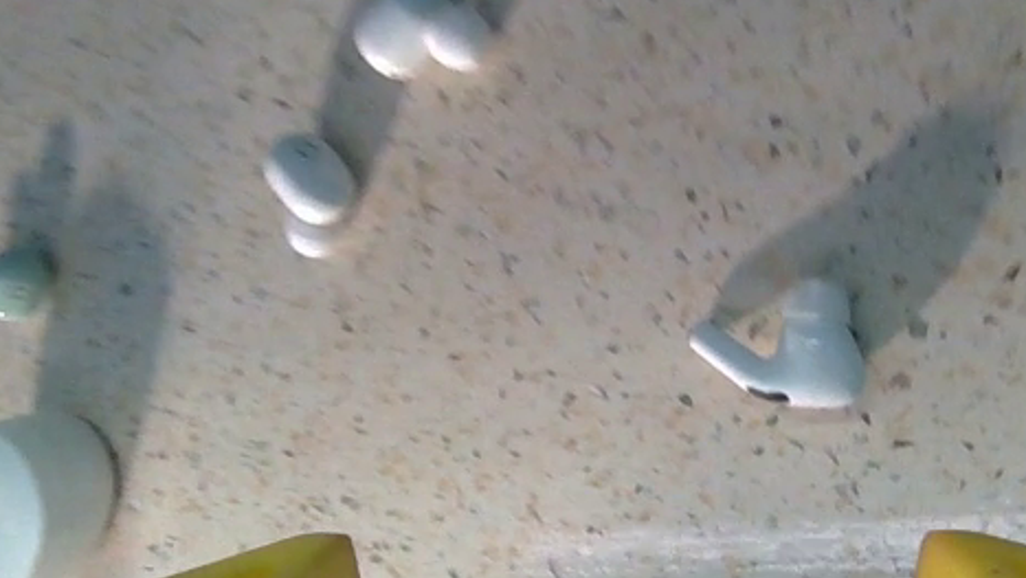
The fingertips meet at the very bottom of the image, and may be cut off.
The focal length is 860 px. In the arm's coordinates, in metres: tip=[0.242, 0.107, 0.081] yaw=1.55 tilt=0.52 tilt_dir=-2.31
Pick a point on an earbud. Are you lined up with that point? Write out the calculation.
Earbud: at (811, 370)
Spot straight below the gripper: (772, 417)
Offset right in the picture ~ 0.006 m
Offset up in the picture ~ 0.008 m
Picture right, in the arm's axes = (cos(yaw), sin(yaw)) = (cos(1.55), sin(1.55)) = (0.021, 1.000)
Picture up, in the arm's axes = (-sin(yaw), cos(yaw)) = (-1.000, 0.021)
Move = offset right * picture right + offset up * picture up = 0.006 * (0.021, 1.000) + 0.008 * (-1.000, 0.021) = (-0.008, 0.006) m
Target = tip + move = (0.242, 0.107) + (-0.008, 0.006) = (0.234, 0.113) m
Distance to move = sqrt((-0.008)**2 + 0.006**2) = 0.010 m
Lined up (within 0.02 m)? 0.010 < 0.02, so yes
